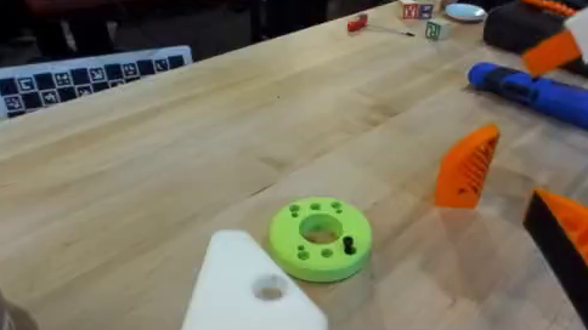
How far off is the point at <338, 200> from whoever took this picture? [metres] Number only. 0.408
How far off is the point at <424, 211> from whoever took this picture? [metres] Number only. 0.424
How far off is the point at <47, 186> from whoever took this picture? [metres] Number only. 0.460
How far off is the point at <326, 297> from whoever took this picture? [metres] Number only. 0.343
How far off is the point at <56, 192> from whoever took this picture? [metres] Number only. 0.453
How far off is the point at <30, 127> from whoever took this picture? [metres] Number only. 0.551
